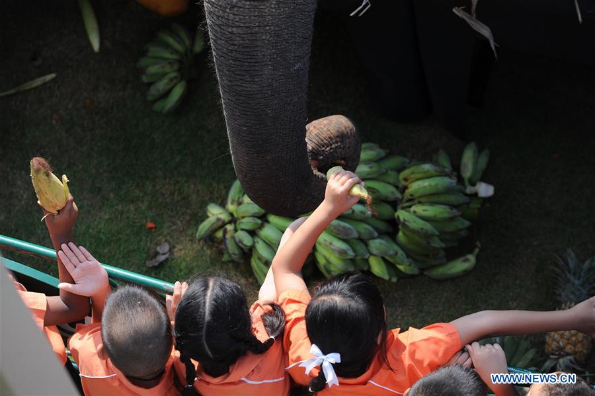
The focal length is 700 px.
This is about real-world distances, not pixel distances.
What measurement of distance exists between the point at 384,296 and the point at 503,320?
155cm

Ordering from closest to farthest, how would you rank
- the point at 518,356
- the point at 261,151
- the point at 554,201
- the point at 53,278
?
the point at 261,151
the point at 53,278
the point at 518,356
the point at 554,201

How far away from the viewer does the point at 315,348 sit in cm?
209

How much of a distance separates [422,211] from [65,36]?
269cm

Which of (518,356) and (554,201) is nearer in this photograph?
(518,356)

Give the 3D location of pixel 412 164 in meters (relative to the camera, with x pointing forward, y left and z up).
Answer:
(3.93, -0.64, 0.19)

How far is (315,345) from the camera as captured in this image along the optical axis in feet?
6.90

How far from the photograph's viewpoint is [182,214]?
13.7ft

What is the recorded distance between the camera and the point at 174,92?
4367 mm

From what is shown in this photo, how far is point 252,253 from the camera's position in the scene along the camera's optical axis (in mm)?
3885

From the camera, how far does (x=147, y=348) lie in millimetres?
2109

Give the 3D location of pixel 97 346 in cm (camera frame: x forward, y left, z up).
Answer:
(235, 67, -50)

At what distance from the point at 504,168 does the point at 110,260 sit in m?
2.34

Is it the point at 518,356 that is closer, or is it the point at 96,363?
the point at 96,363

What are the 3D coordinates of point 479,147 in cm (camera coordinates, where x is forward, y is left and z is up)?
(418, -108, 30)

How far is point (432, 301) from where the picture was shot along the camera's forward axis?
149 inches

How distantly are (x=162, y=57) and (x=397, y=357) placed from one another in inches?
112

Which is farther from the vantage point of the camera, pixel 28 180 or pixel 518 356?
pixel 28 180

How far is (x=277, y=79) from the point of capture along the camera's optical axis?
216cm

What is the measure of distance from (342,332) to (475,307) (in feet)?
6.04

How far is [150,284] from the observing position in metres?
2.47

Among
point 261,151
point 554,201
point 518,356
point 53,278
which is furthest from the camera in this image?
point 554,201

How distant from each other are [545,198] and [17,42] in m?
3.51
